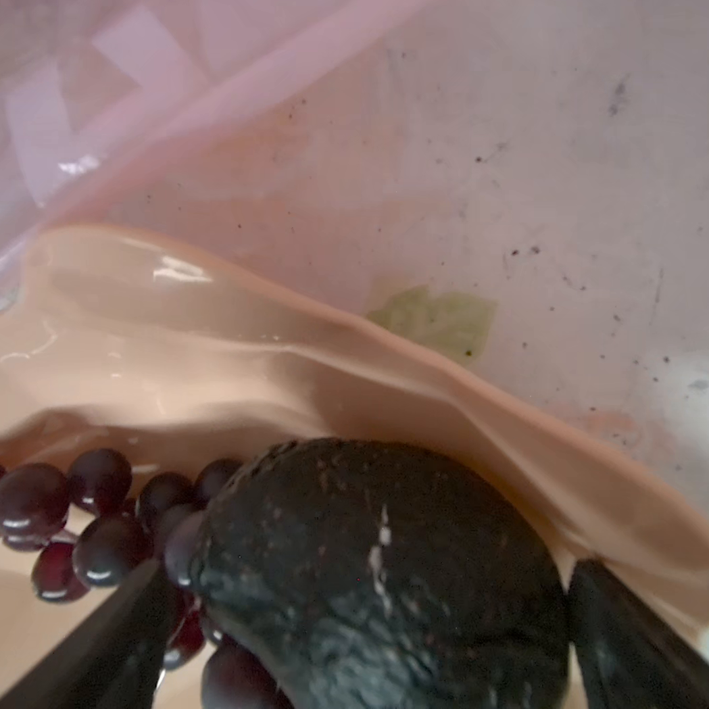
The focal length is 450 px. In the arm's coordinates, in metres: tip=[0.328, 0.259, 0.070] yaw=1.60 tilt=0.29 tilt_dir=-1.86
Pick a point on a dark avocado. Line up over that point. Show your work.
Dark avocado: pixel (376, 572)
Going straight down, the gripper lands at: (412, 431)
Offset right in the image ≈ 0.006 m, after correcting for the viewing angle (in raw pixels, the point is left of the landing spot)
Offset up in the image ≈ 0.020 m, after correcting for the viewing angle (in raw pixels, the point is below the landing spot)
Image right, in the arm's axes = (cos(yaw), sin(yaw)) = (cos(1.60), sin(1.60)) = (-0.029, 1.000)
Image up, in the arm's axes = (-sin(yaw), cos(yaw)) = (-1.000, -0.029)
Move = offset right × image right + offset up × image up = 0.006 × (-0.029, 1.000) + 0.020 × (-1.000, -0.029) = (-0.020, 0.005) m
Target = tip + move = (0.328, 0.259) + (-0.020, 0.005) = (0.308, 0.264) m
Length of the move = √((-0.020)² + 0.005²) = 0.021 m
Lined up already (within 0.02 m)? 0.021 ≥ 0.02, so no
